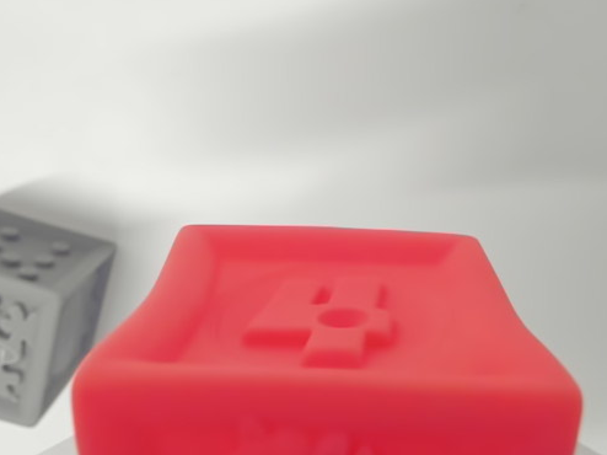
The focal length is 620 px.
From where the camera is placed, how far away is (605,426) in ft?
0.882

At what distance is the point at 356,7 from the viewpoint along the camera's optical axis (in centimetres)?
22.6

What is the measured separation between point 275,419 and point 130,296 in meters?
0.206

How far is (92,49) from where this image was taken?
0.238 m

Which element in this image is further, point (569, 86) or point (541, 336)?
point (541, 336)

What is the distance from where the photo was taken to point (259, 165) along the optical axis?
24.6 centimetres

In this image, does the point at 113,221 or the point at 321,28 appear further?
the point at 113,221

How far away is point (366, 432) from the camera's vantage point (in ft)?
0.234

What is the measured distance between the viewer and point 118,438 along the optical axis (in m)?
0.073

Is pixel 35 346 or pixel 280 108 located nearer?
pixel 35 346

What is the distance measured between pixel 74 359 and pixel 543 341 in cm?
19.1

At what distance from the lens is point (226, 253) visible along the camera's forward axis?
10.5 cm

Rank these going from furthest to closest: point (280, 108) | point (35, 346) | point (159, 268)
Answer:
point (159, 268) → point (280, 108) → point (35, 346)

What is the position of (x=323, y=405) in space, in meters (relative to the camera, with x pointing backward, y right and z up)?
(-0.070, 0.002, -0.020)

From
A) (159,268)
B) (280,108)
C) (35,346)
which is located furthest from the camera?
(159,268)

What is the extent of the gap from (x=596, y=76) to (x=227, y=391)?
0.209 metres

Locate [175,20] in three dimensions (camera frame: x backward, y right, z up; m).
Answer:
(-0.232, -0.047, 0.076)

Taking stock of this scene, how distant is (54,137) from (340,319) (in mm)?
197

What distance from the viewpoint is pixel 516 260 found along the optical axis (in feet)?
0.818

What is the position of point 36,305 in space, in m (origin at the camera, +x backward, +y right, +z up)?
(-0.213, -0.089, -0.026)

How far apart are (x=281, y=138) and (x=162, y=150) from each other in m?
0.047

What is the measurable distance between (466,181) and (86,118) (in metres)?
0.149

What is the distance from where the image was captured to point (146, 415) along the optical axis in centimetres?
7.2
